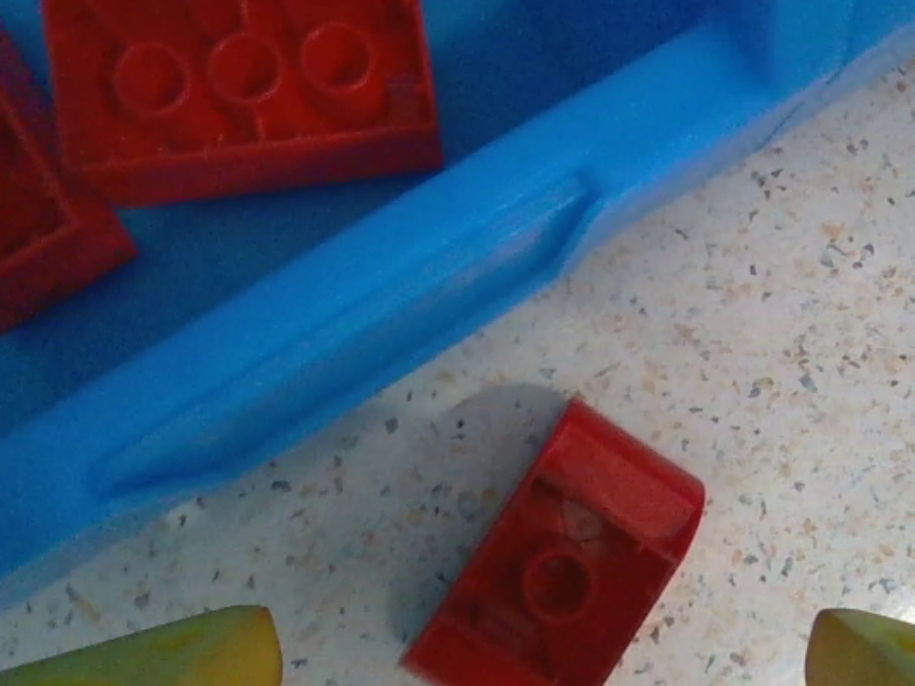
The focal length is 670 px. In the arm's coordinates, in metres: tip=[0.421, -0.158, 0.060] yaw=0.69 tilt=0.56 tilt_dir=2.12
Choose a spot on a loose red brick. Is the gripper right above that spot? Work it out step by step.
Loose red brick: pixel (556, 571)
Spot straight below the gripper: (528, 604)
Offset right in the picture: about 0.005 m
Offset up in the picture: about 0.005 m
Picture right, in the arm's axes = (cos(yaw), sin(yaw)) = (cos(0.69), sin(0.69)) = (0.771, 0.637)
Picture up, in the arm's axes = (-sin(yaw), cos(yaw)) = (-0.637, 0.771)
Move = offset right * picture right + offset up * picture up = 0.005 * (0.771, 0.637) + 0.005 * (-0.637, 0.771) = (0.001, 0.007) m
New position = tip + move = (0.421, -0.158) + (0.001, 0.007) = (0.422, -0.151) m
Length of the move = sqrt(0.001^2 + 0.007^2) = 0.007 m
Lined up (within 0.02 m)? 0.007 < 0.02, so yes
